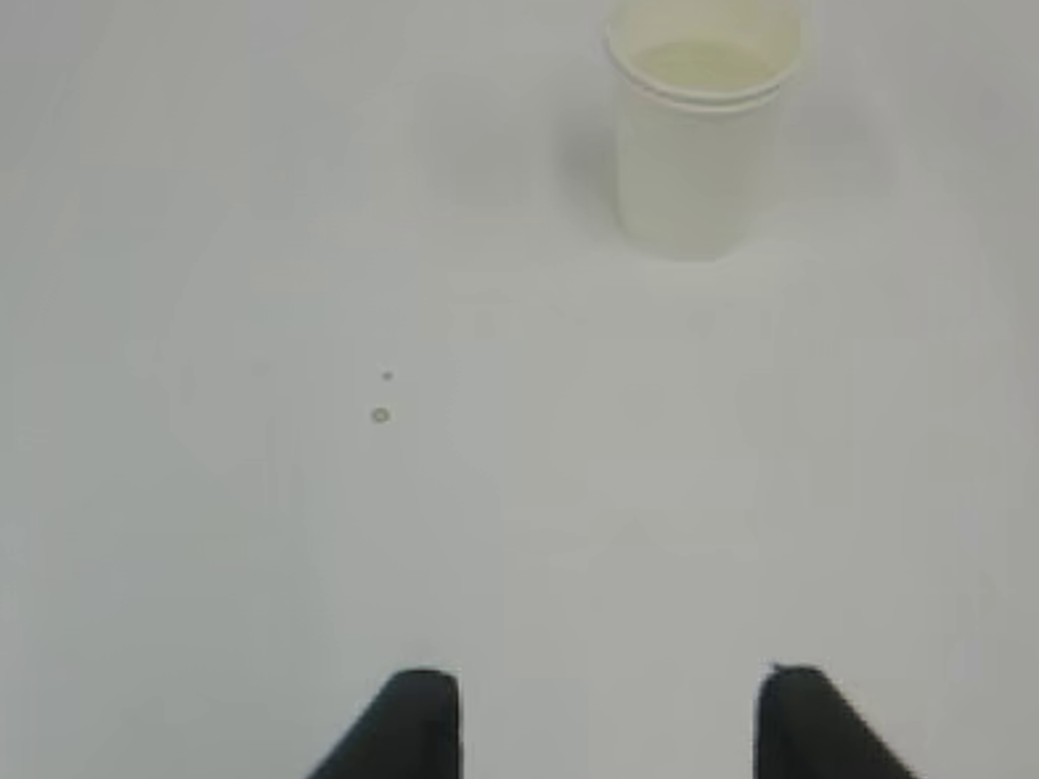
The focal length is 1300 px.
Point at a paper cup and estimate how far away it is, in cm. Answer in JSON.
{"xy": [703, 49], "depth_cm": 49.2}
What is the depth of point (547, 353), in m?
0.454
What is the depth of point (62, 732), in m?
0.366
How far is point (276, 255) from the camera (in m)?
0.482
